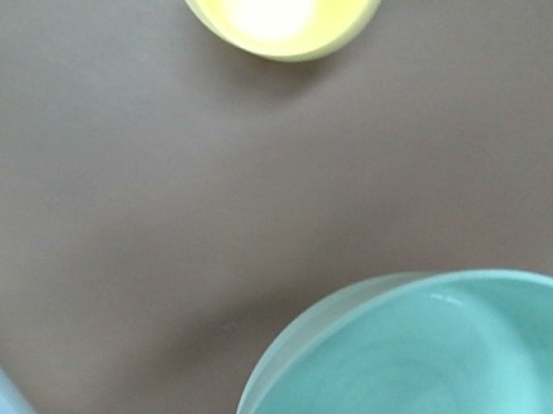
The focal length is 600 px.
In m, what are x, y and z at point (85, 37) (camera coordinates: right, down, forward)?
(-0.090, -0.079, 0.285)

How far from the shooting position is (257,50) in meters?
0.252

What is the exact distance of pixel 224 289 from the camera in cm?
31.7

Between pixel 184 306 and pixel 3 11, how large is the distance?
0.167 metres

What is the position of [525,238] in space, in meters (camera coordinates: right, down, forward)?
(0.137, 0.018, 0.329)

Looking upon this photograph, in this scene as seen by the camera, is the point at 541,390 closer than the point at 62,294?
Yes

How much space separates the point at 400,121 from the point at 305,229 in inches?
2.90

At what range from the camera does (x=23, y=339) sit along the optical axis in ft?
1.016

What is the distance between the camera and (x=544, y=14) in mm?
306

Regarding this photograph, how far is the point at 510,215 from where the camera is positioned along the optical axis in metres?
0.326

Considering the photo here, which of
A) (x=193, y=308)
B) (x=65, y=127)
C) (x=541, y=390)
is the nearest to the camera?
(x=541, y=390)

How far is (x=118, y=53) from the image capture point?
0.943 feet

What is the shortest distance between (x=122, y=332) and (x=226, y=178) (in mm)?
100

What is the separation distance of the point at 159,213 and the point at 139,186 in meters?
0.017

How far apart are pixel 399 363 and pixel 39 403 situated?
21.7 cm

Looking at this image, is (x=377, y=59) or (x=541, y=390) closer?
(x=541, y=390)

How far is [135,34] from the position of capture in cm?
28.7

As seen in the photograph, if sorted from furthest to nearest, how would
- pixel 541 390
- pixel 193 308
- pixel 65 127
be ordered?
1. pixel 193 308
2. pixel 65 127
3. pixel 541 390

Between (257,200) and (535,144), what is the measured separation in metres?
0.150

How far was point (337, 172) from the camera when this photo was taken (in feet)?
1.020

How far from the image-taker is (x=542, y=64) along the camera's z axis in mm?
311

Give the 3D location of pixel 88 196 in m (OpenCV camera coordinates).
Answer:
(-0.094, -0.005, 0.299)
